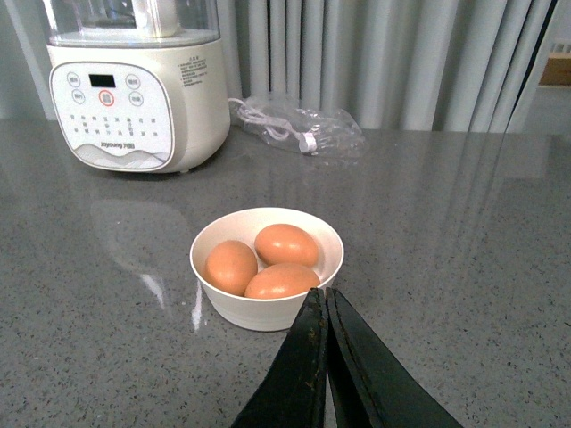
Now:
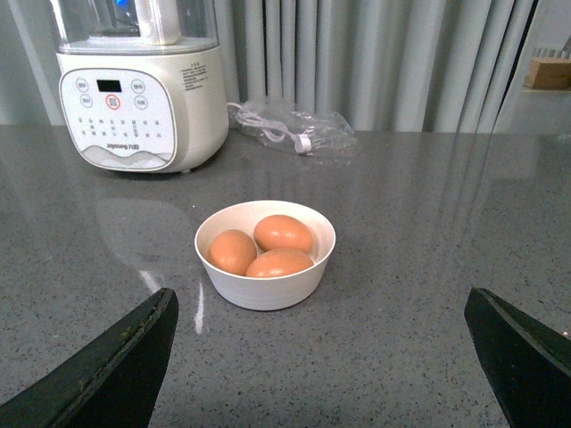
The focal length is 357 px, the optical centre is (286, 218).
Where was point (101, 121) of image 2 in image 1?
[94, 118]
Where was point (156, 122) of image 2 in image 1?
[152, 120]
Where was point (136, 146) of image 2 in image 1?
[132, 145]
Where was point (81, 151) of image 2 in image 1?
[74, 149]
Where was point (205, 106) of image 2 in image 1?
[205, 103]
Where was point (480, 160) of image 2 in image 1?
[494, 162]
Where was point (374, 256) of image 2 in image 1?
[384, 268]
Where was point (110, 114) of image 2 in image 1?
[103, 111]
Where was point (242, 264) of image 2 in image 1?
[241, 280]
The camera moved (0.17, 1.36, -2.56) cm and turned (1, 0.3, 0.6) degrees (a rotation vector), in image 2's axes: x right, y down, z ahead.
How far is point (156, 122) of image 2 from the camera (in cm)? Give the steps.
Same point in image 1: (152, 120)
Lens distortion: small
Without the rotation = (152, 120) rotated by (-1, -0.3, -0.6) degrees = (149, 128)
Parallax in x = 149 − 156 = -7 px, too small to triangulate
Depth by eye ≈ 44.5 cm
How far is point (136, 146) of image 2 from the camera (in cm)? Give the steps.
Same point in image 1: (132, 145)
Lens distortion: small
Without the rotation = (132, 145) rotated by (-1, -0.3, -0.6) degrees = (130, 153)
Parallax in y = 153 − 146 = 7 px, too small to triangulate
Depth by eye ≈ 46.2 cm
